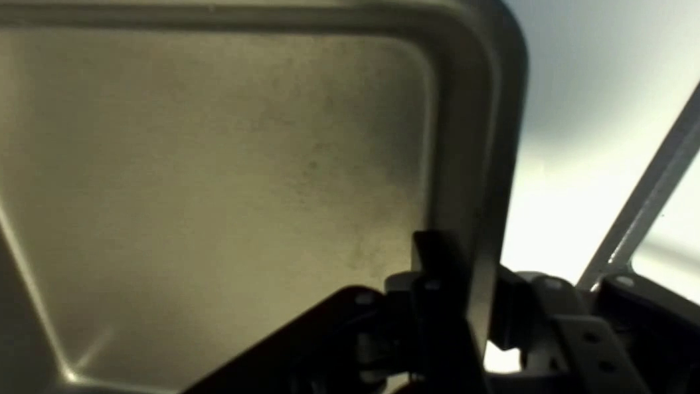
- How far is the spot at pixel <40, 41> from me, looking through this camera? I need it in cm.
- It's roughly 15.9 cm from the lens.
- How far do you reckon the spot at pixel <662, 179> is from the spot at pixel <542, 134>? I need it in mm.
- 63 mm
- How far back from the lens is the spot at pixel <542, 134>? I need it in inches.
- Looks like 8.8 in.
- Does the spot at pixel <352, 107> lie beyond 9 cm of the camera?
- Yep
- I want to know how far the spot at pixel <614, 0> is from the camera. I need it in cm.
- Looks like 20.3 cm.
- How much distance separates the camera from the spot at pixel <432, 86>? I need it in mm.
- The camera is 153 mm from the spot at pixel <432, 86>.
